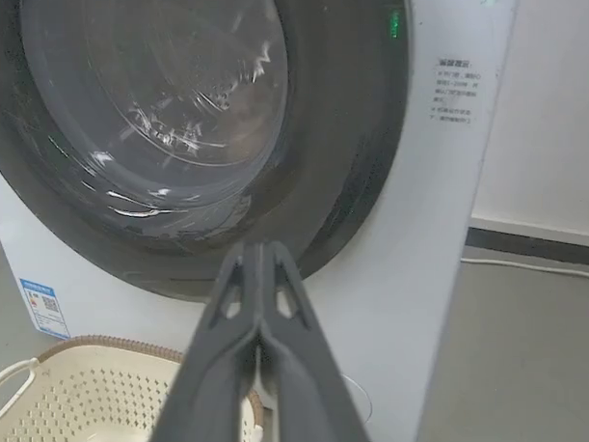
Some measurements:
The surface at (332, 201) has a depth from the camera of 38.2 cm.
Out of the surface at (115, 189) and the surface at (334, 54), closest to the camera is the surface at (334, 54).
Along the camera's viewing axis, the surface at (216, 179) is 51.6 cm out.
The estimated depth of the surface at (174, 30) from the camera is 44.6 cm.
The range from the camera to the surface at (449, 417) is 67.1 cm.
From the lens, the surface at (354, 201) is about 37.4 cm away.
